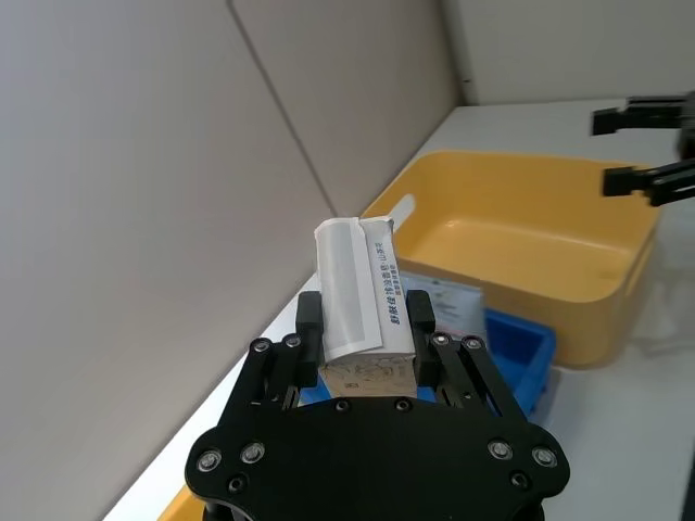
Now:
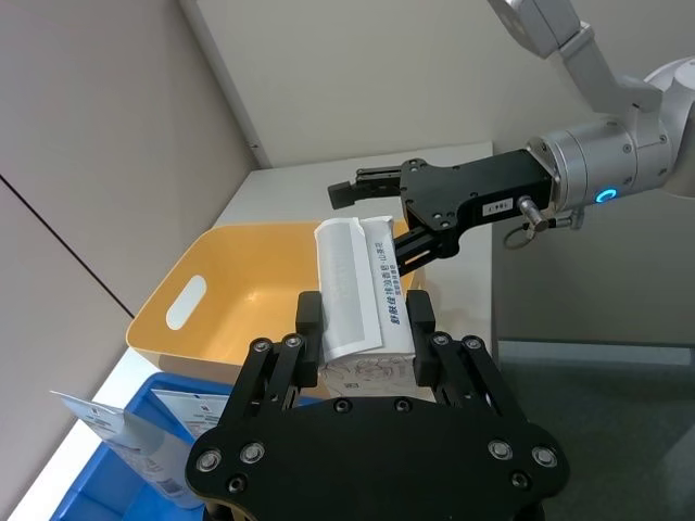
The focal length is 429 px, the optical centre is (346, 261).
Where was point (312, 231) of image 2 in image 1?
[535, 164]
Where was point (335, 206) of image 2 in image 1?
[592, 132]
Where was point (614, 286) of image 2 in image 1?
out of view
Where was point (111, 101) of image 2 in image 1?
[354, 25]
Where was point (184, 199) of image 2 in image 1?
[395, 125]
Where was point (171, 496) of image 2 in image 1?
hidden
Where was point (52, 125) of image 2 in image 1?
[311, 44]
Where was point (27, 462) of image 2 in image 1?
[258, 320]
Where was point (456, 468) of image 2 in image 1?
on the gripper
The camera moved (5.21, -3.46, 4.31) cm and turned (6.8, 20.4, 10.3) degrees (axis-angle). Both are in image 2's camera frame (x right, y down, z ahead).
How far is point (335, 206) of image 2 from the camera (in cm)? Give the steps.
In image 1: (592, 132)
Lens distortion: small
With the camera's turn undone = (592, 132) rotated by (-6.8, -20.4, -10.3) degrees = (396, 174)
Shift in x = 396 − 335 = 61 px
Pixels from centre = 396 − 346 = 50 px
Depth = (focal length × move right − pixels from centre × move ahead) ÷ shift = (429 × 5.21 − 50 × 4.31) ÷ 61 = (2235.09 − 215.5) ÷ 61 = 2019.59 ÷ 61 = 33.1 cm
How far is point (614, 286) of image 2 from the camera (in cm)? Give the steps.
In image 1: out of view, so can't triangulate
Depth ≈ 98.5 cm
